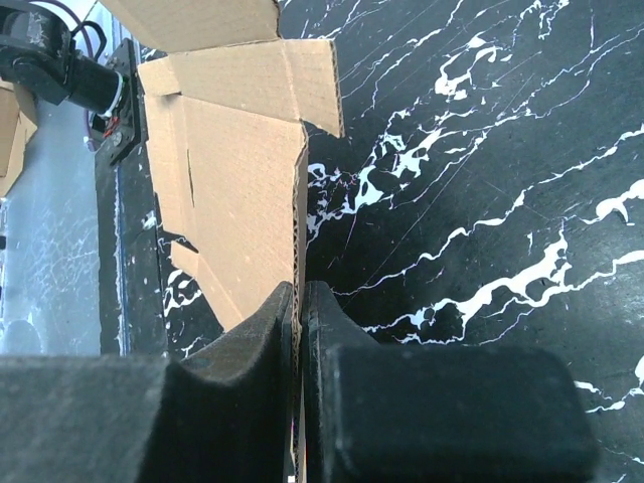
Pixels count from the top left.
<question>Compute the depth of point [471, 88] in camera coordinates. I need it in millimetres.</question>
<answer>236 mm</answer>
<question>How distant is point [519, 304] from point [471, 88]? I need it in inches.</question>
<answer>5.1 in</answer>
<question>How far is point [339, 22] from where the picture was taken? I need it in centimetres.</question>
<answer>31.5 cm</answer>
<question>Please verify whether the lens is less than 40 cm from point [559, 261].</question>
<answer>yes</answer>
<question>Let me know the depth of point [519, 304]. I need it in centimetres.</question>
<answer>19.8 cm</answer>
